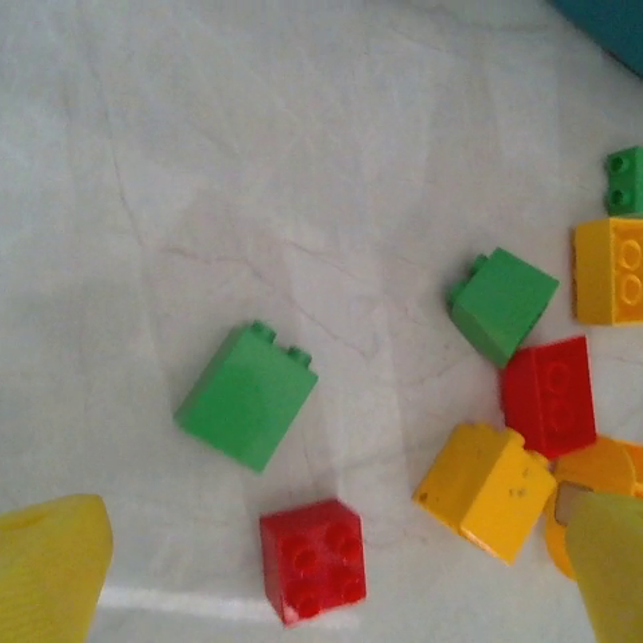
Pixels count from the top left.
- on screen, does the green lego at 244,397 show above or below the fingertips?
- In the picture, the green lego at 244,397 is above the fingertips.
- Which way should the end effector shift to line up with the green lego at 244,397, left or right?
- Relative to the gripper, the green lego at 244,397 is on the left.
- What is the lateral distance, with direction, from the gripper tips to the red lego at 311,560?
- Measured left/right from the fingertips, the red lego at 311,560 sits 0.008 m left.
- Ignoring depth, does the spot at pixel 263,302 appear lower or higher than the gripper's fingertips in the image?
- In the image, the spot at pixel 263,302 appears higher than the gripper's fingertips.
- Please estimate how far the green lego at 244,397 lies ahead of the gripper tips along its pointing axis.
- Only counting the approach direction, the green lego at 244,397 is forward of the fingertip plane by 0.075 m.
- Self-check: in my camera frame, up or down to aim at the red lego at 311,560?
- To line up on the red lego at 311,560, the camera view shows the gripper should go down.
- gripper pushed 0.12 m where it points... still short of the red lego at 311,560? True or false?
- False.
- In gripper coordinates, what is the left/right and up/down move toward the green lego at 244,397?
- Aligning the claw with the green lego at 244,397 in the gripper frame takes 0.029 m left and 0.024 m down.
